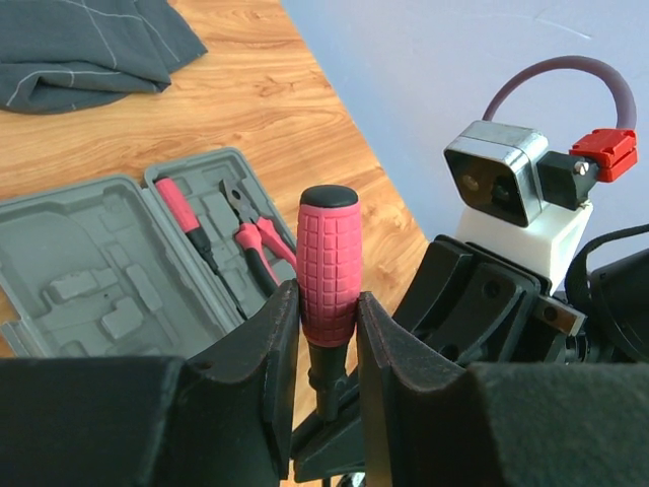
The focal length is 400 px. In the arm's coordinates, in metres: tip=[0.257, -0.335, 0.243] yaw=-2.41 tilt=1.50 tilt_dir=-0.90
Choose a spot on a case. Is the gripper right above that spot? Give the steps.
Case: at (102, 274)
Going straight down, the gripper lands at: (328, 296)
Gap right in the image ~ -0.053 m
Gap up in the image ~ 0.081 m
Image right, in the arm's axes = (cos(yaw), sin(yaw)) = (cos(-2.41), sin(-2.41)) = (-0.744, -0.668)
Image up, in the arm's axes = (-sin(yaw), cos(yaw)) = (0.668, -0.744)
Move = gap right * image right + gap up * image up = -0.053 * (-0.744, -0.668) + 0.081 * (0.668, -0.744) = (0.094, -0.025) m
Goal = tip + move = (0.257, -0.335) + (0.094, -0.025) = (0.351, -0.360) m
Length of the move = sqrt(0.094**2 + (-0.025)**2) = 0.097 m
Lined up (within 0.02 m)? 0.097 >= 0.02, so no
